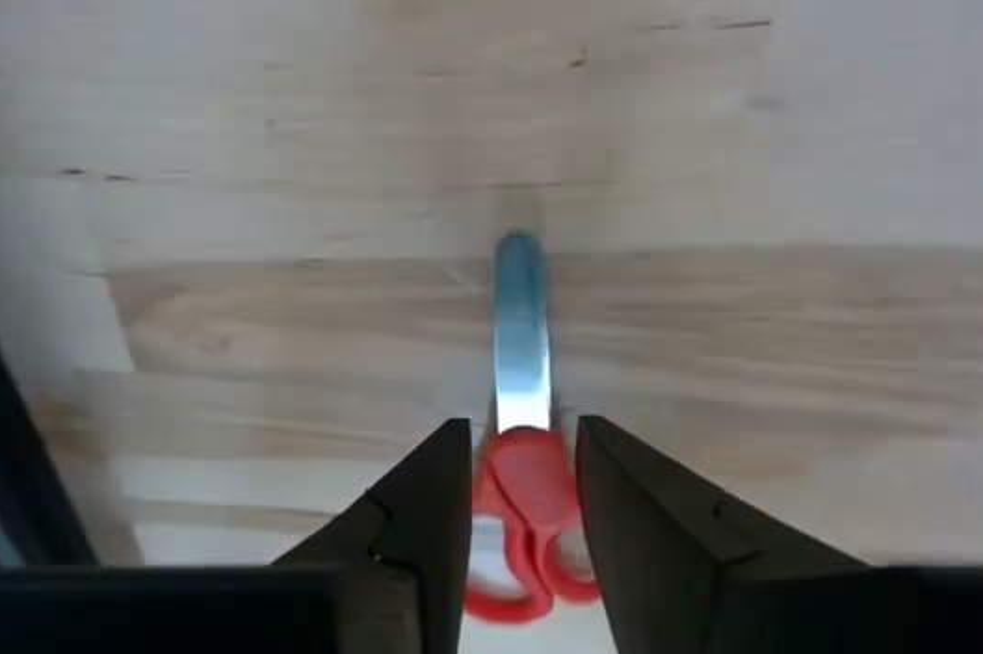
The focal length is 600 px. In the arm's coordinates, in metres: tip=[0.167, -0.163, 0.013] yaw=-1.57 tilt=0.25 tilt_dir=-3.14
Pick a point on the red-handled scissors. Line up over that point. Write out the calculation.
Red-handled scissors: pixel (517, 502)
Spot straight below the gripper: (525, 387)
Offset right in the picture ≈ -0.002 m
Offset up in the picture ≈ -0.027 m
Picture right, in the arm's axes = (cos(yaw), sin(yaw)) = (cos(-1.57), sin(-1.57)) = (0.001, -1.000)
Picture up, in the arm's axes = (-sin(yaw), cos(yaw)) = (1.000, 0.001)
Move = offset right × picture right + offset up × picture up = -0.002 × (0.001, -1.000) + (-0.027) × (1.000, 0.001) = (-0.027, 0.002) m
New position = tip + move = (0.167, -0.163) + (-0.027, 0.002) = (0.140, -0.161) m
Distance to move = √((-0.027)² + 0.002²) = 0.027 m
Lined up before moving (within 0.02 m)? 0.027 ≥ 0.02, so no
